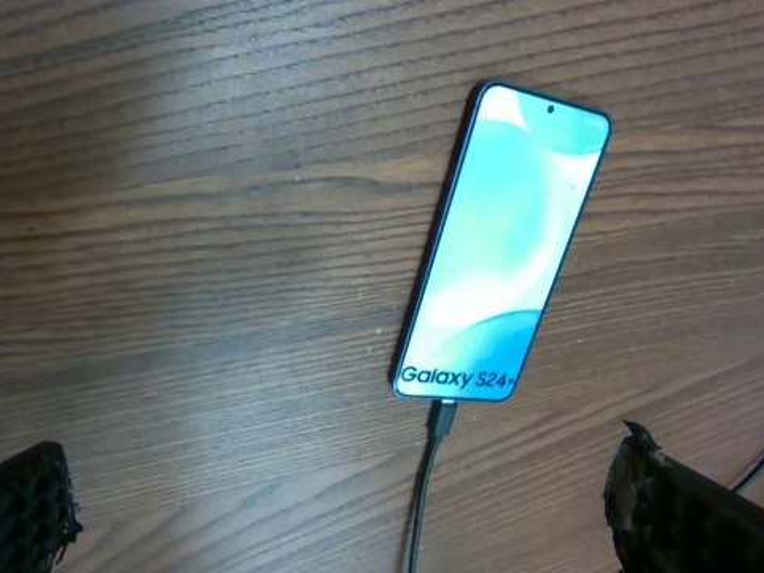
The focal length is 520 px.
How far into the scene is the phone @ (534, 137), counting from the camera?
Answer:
Close to 236 millimetres.
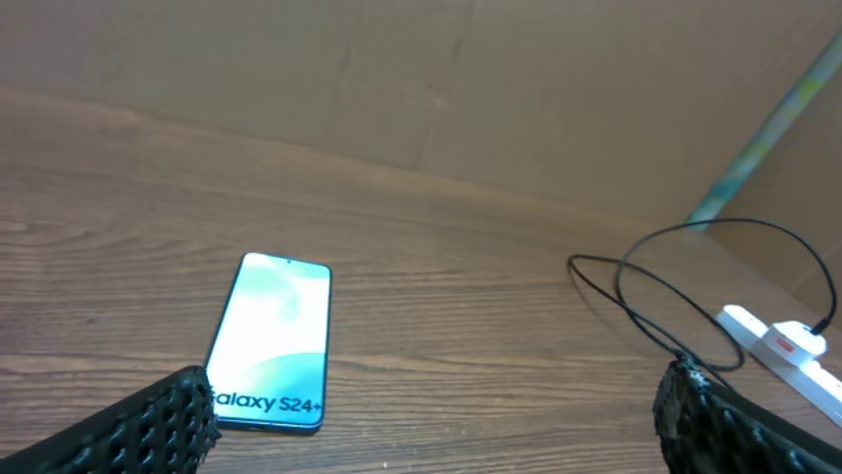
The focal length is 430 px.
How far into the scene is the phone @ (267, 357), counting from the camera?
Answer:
Close to 277 millimetres.
